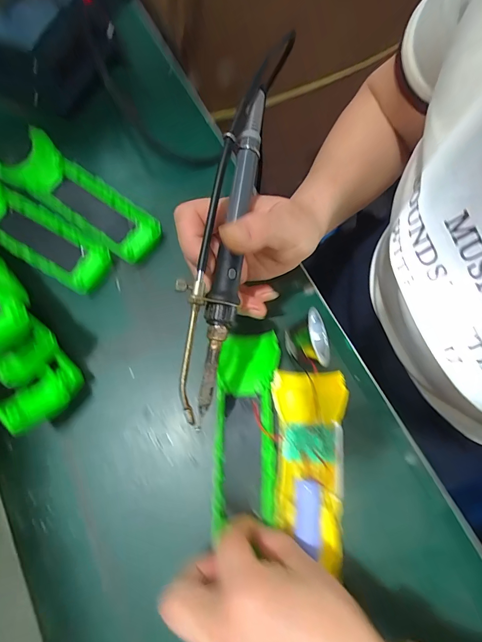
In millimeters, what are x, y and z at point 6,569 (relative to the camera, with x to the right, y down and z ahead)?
(-169, 180, 242)

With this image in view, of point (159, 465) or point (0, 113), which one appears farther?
point (0, 113)

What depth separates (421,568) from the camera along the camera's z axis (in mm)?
233

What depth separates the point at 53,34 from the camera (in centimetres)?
32.8

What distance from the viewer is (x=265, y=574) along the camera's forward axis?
171 mm

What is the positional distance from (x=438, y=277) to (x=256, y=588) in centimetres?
21.2

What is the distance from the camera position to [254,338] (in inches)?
11.20

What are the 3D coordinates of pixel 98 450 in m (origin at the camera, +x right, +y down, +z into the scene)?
(-0.115, 0.106, 0.274)

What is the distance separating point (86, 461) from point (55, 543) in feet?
0.194

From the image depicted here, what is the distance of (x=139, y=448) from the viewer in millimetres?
281

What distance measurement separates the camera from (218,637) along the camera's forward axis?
15.4cm

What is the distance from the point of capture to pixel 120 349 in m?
0.297

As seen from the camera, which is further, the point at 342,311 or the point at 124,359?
the point at 342,311

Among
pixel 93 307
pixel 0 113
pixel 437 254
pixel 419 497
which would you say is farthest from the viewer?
pixel 0 113

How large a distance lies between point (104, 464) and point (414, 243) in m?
0.289

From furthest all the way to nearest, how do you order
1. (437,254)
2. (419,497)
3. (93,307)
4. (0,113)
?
1. (0,113)
2. (93,307)
3. (419,497)
4. (437,254)

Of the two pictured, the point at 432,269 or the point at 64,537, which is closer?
the point at 432,269

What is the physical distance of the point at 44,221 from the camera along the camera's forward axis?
0.323m

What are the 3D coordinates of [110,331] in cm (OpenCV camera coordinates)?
(-11.5, 1.0, 30.0)

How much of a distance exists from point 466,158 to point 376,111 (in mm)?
148

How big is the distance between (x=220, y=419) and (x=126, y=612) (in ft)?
0.500

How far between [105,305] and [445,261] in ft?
0.883

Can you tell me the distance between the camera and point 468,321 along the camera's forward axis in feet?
0.687
